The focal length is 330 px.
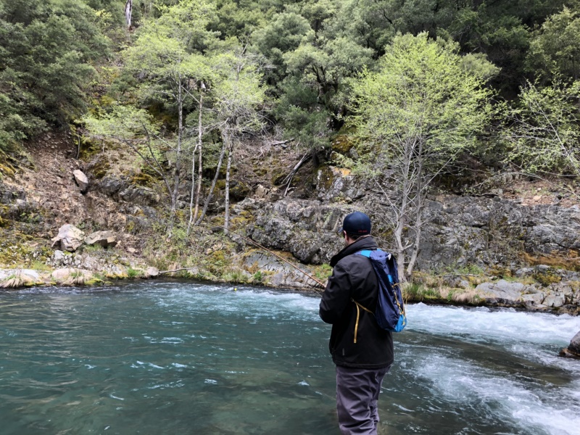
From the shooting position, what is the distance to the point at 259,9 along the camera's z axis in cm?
2864

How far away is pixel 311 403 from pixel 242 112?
1597cm

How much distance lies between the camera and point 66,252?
43.7ft

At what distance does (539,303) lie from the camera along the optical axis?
11.4m

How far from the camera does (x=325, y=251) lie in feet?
50.1

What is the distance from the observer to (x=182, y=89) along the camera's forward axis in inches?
793

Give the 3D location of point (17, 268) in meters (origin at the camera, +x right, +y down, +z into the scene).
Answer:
(-9.48, 1.78, 11.37)

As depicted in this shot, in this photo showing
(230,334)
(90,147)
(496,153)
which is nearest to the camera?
(230,334)

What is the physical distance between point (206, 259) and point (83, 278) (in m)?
5.44

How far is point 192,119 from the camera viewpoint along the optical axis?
19203 millimetres

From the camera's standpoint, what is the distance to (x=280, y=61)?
22812mm

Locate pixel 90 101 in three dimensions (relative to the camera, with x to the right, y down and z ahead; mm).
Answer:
(-13489, -7887, 22125)

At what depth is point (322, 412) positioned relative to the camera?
3938mm

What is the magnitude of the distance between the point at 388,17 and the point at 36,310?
22578mm

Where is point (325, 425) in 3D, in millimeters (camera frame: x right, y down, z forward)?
(393, 2331, 3650)

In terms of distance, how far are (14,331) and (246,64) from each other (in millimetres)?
17101

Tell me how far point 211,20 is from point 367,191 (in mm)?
16131

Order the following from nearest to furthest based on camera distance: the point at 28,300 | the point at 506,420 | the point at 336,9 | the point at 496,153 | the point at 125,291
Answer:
1. the point at 506,420
2. the point at 28,300
3. the point at 125,291
4. the point at 496,153
5. the point at 336,9

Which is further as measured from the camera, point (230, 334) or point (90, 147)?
point (90, 147)

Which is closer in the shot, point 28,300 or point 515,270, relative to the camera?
point 28,300

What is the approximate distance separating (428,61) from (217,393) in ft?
47.2

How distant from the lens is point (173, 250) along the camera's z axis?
52.8ft

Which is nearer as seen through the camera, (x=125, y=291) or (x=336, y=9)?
(x=125, y=291)
